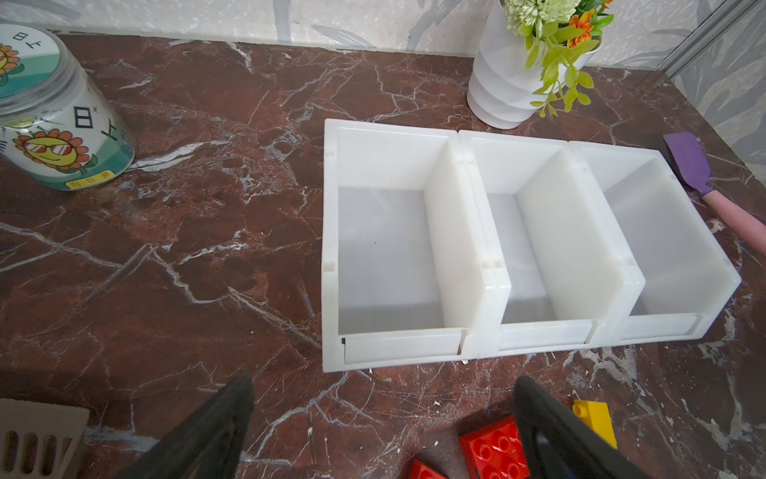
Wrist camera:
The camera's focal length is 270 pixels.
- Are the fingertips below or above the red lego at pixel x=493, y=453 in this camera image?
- The fingertips appear above the red lego at pixel x=493, y=453 in the camera image.
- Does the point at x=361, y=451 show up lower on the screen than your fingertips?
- Yes.
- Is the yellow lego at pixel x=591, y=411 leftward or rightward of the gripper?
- The yellow lego at pixel x=591, y=411? right.
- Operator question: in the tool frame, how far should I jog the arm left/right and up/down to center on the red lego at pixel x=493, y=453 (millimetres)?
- The alignment correction needed for the red lego at pixel x=493, y=453 in gripper coordinates is 85 millimetres to the right and 137 millimetres down.
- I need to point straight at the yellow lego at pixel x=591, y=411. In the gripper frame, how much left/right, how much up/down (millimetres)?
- The gripper should go 180 millimetres to the right and 138 millimetres down.
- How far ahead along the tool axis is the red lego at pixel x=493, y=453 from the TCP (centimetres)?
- 5.0 centimetres more.
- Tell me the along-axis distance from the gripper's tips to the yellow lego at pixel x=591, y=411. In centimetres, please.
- 7.9 centimetres from the fingertips.
